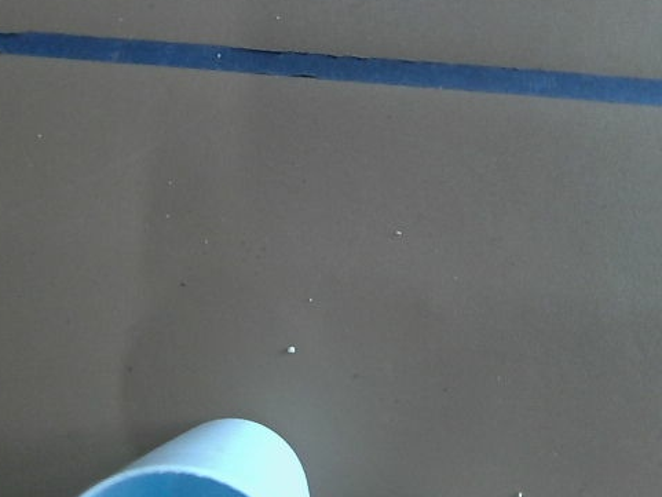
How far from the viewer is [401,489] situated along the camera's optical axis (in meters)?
0.247

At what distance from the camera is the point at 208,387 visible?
0.816 feet

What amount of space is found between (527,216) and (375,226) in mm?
58

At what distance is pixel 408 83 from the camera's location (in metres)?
0.244

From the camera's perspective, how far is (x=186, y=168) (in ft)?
0.812

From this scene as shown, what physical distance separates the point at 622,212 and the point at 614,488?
0.103 metres

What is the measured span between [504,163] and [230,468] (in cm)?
14.8

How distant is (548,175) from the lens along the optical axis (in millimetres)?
243

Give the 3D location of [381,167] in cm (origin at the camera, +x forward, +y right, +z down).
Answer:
(24.5, 2.0, -3.1)

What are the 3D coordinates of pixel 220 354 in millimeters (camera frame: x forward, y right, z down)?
(248, -43, 41)

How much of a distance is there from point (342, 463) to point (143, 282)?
10.3cm

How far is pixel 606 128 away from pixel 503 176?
4.3cm

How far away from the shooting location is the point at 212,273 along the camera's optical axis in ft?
0.813

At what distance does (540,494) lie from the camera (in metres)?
0.245

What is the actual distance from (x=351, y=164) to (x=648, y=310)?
12.4 centimetres

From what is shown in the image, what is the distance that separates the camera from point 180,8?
24.7 centimetres

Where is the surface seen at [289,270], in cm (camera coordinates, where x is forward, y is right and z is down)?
(24.7, -1.6, 0.8)

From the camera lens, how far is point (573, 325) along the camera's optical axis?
0.800ft
